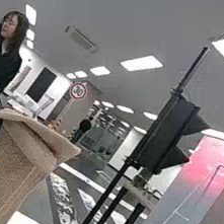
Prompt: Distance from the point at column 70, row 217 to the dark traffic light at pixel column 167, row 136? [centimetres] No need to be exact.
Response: 189

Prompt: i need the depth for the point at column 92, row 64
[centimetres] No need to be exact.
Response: 642

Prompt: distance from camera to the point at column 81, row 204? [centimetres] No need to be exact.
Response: 378

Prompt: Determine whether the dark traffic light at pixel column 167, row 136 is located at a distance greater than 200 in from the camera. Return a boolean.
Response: false

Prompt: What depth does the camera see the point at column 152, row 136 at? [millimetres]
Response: 2085

